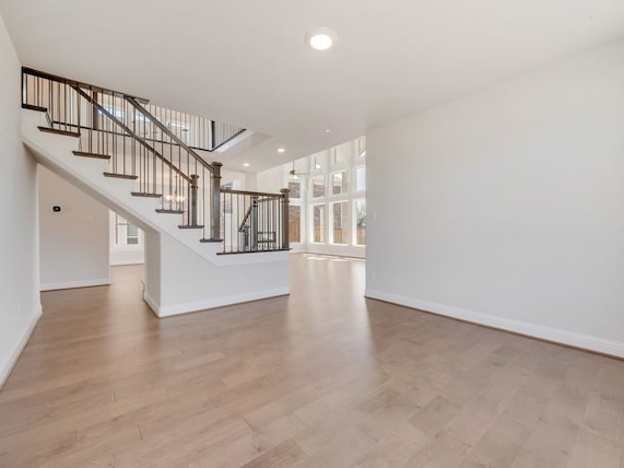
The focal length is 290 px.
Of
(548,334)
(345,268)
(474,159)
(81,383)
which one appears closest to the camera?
(81,383)

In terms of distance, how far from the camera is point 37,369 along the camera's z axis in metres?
2.52

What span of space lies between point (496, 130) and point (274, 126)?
308 centimetres

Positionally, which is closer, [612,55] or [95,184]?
[612,55]

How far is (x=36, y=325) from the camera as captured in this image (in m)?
3.61

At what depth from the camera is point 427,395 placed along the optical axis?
6.67 feet

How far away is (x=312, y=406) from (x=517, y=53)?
11.5 ft

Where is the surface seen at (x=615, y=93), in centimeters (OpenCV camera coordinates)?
(275, -127, 251)

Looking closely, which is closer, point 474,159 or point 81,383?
point 81,383

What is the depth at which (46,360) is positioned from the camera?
268cm

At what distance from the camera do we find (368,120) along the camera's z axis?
4.29m

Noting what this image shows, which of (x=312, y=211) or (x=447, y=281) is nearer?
(x=447, y=281)

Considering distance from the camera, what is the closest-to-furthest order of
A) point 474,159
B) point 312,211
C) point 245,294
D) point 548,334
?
point 548,334 → point 474,159 → point 245,294 → point 312,211

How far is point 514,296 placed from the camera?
3.16 m

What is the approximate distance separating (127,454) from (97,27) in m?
3.12

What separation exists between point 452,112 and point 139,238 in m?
9.14

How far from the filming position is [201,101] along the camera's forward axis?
3.79 m

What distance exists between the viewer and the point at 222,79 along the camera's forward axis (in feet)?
10.6

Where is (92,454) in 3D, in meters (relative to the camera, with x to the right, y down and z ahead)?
(-1.16, 1.16, 1.55)

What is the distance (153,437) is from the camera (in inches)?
65.3

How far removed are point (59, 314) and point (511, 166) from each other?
609 centimetres

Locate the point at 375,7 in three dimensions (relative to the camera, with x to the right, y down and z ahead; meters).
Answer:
(0.48, -1.69, 2.13)

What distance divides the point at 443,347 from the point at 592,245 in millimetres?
1709
